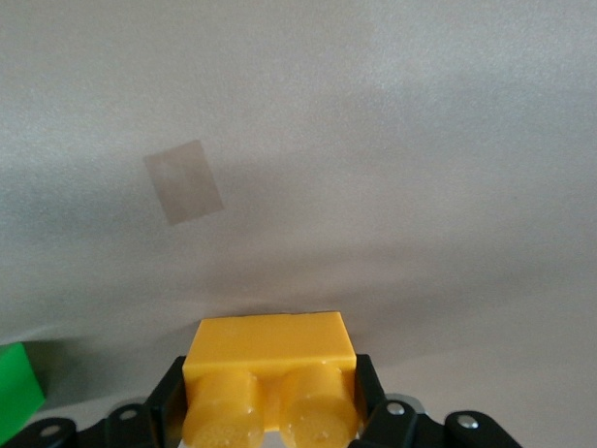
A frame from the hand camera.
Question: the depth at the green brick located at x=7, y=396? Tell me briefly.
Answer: The green brick located at x=7, y=396 is at a depth of 14.8 cm.

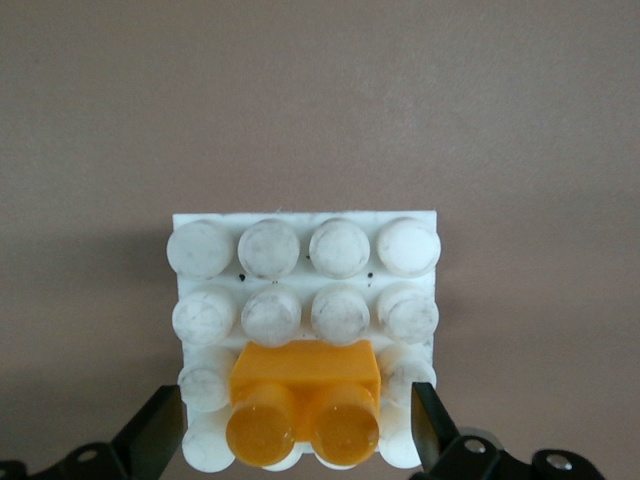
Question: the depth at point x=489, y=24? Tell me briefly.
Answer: Point x=489, y=24 is at a depth of 18.0 cm.

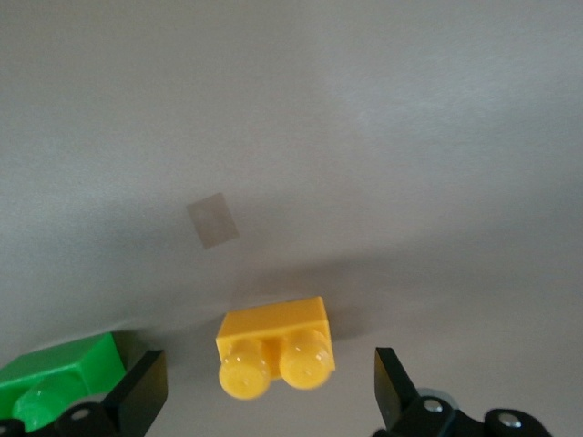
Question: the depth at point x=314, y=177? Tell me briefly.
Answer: Point x=314, y=177 is at a depth of 22.1 cm.

